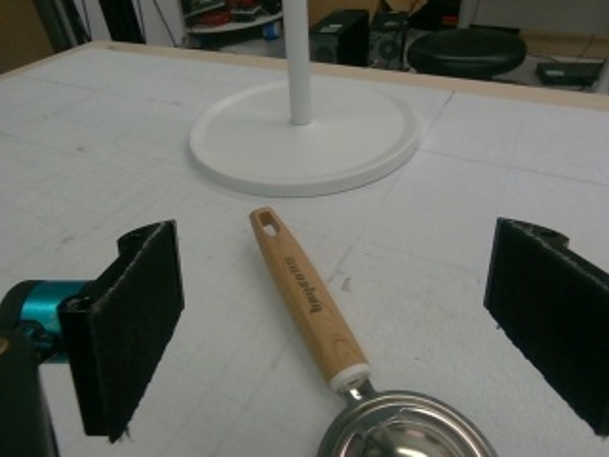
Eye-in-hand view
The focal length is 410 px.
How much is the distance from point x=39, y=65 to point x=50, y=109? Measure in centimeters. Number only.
22.7
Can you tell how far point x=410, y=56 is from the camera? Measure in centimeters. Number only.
116.4
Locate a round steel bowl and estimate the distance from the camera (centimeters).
x=408, y=429, 16.2 cm
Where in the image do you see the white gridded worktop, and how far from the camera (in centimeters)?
x=31, y=172, 36.3 cm
